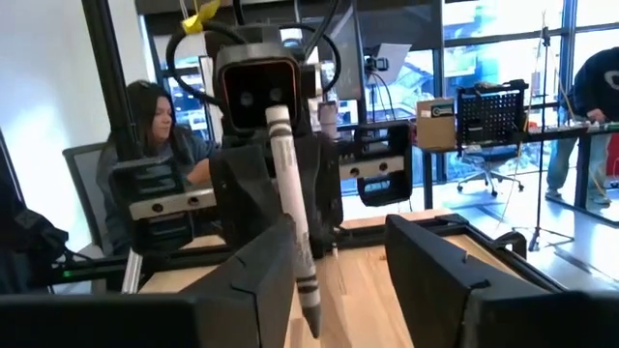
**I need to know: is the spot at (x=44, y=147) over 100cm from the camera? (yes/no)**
yes

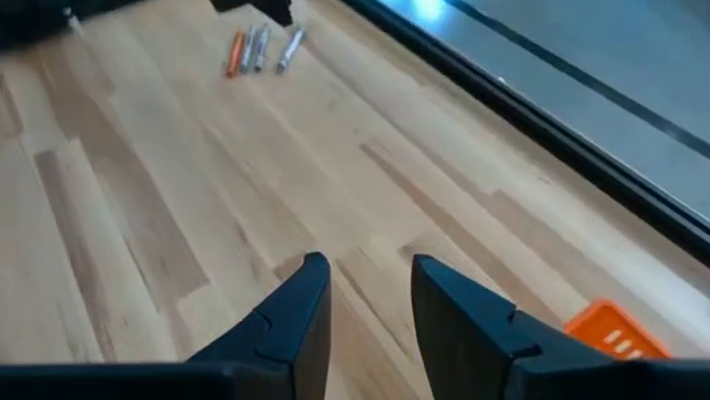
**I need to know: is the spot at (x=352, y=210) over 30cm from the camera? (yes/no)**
yes

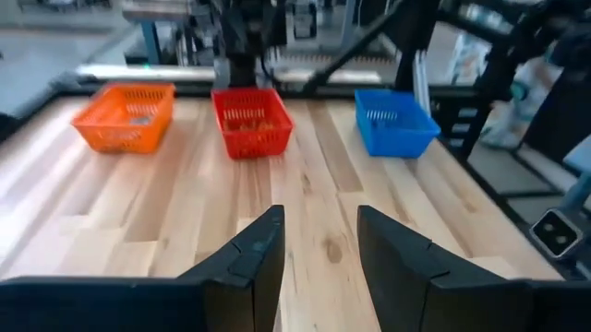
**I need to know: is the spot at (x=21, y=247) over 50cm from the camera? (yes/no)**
no

